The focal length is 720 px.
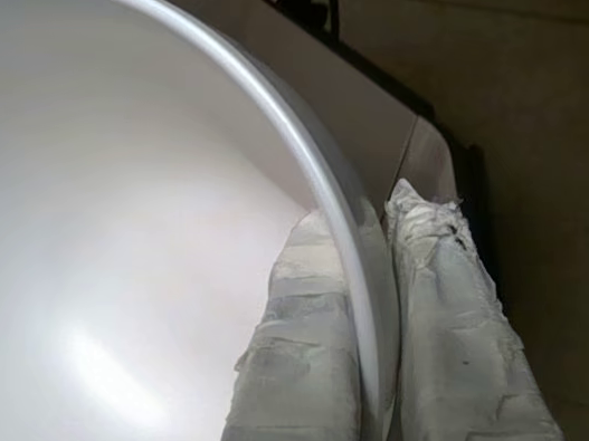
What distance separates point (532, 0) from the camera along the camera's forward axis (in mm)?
662

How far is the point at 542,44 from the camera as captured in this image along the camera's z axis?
655 millimetres

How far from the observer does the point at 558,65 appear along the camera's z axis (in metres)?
0.648

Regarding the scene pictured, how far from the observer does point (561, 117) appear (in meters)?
0.643

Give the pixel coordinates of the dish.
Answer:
(43, 279)

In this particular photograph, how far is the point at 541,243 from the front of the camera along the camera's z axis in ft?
2.103

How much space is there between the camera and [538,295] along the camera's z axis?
64.0cm

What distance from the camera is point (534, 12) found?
2.166ft
